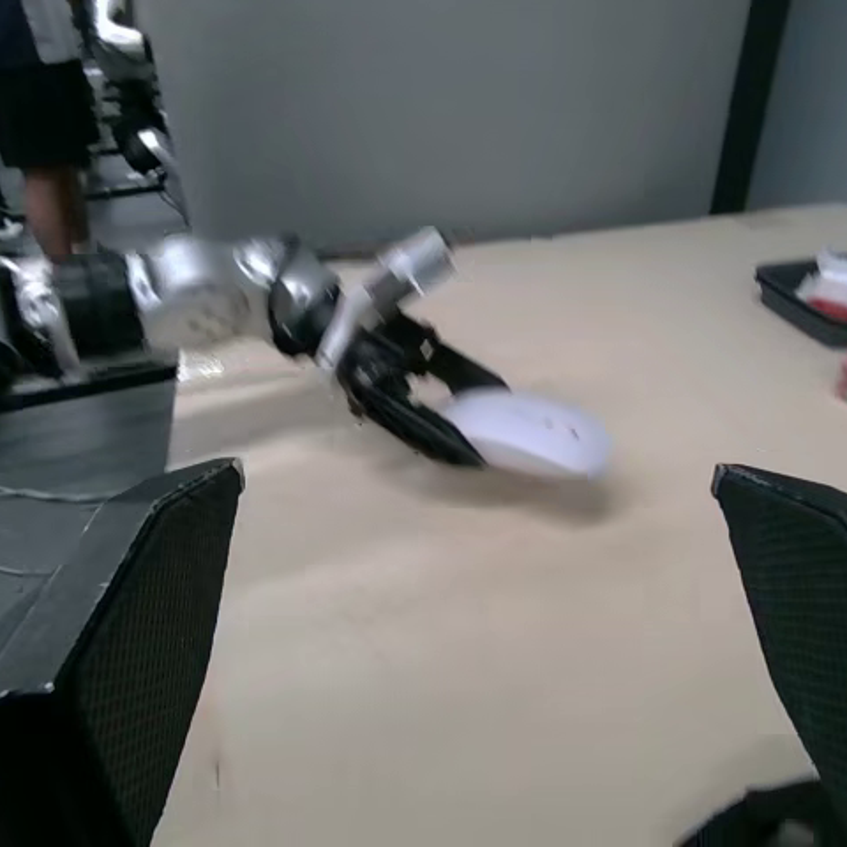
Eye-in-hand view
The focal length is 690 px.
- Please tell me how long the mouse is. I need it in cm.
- About 9.2 cm.
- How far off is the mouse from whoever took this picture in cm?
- About 39.3 cm.
